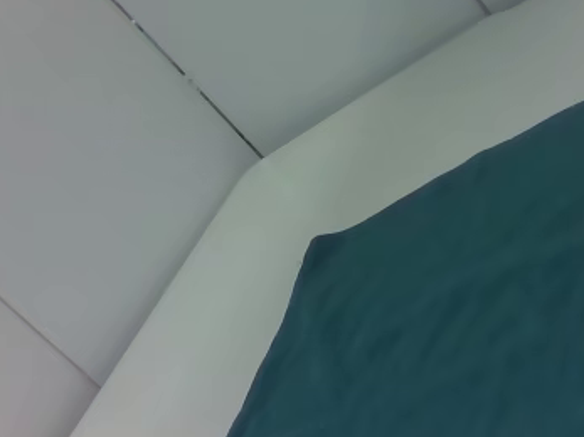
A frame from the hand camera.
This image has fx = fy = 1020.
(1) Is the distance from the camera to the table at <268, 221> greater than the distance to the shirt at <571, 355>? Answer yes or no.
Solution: Yes.
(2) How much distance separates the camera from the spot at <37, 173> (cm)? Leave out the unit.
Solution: 106.8
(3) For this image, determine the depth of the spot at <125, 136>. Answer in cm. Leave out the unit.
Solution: 115.8
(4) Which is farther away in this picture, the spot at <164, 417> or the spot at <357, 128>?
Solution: spot at <357, 128>
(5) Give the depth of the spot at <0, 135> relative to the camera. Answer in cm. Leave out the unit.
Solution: 105.3
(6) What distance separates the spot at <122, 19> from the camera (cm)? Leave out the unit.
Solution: 120.0
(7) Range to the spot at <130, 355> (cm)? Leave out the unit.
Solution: 103.1
